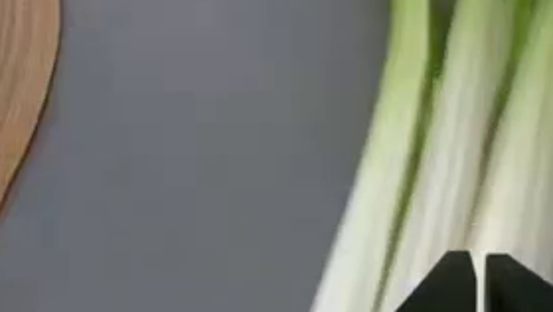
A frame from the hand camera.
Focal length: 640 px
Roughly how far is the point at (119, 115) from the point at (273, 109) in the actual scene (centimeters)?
Straight line: 5.1 cm.
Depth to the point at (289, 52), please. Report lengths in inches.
Looks like 9.2 in.
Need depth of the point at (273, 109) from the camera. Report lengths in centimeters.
Somewhere near 22.4 cm.
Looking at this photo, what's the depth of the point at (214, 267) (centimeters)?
Depth: 20.0 cm.
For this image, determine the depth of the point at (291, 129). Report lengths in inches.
Maybe 8.6 in.
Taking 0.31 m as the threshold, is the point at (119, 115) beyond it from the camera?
Nope
